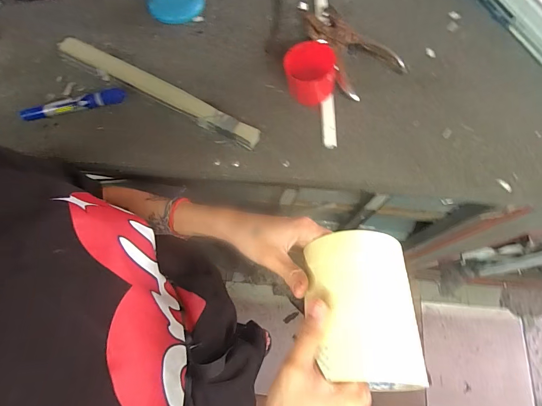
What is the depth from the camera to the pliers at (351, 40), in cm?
50.0
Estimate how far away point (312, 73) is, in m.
0.43
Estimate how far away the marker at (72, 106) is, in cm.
45.3
